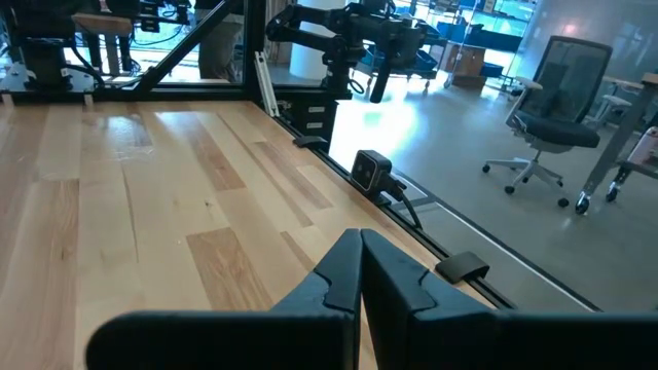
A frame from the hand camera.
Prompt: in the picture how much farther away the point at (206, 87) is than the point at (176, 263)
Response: by 44.7 cm

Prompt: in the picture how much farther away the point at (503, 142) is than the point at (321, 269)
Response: by 328.9 cm

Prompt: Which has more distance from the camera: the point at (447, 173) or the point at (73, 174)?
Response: The point at (447, 173) is further away.

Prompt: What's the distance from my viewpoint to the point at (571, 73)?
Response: I'd say 207.8 cm.

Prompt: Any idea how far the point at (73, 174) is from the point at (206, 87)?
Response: Close to 40.9 cm.

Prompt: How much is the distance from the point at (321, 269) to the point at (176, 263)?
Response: approx 28.2 cm

